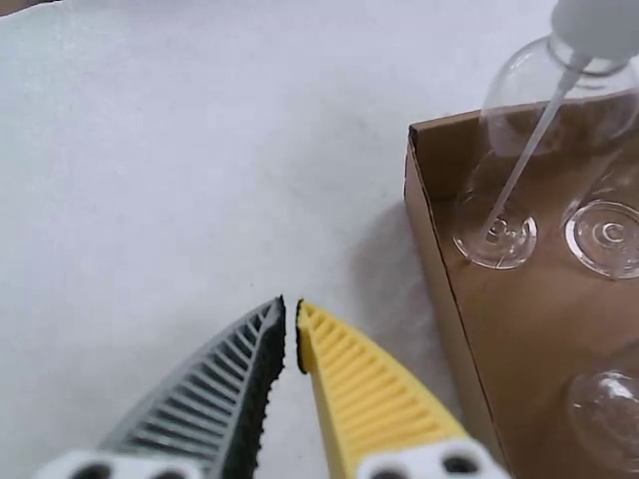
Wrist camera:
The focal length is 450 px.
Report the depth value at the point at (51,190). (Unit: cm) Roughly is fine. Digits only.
21
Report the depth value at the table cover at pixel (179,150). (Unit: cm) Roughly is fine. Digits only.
22
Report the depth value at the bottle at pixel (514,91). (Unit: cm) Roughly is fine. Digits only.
13
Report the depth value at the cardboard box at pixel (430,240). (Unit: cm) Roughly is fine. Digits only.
15
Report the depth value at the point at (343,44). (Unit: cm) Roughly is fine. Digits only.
24
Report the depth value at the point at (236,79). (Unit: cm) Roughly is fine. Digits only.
23
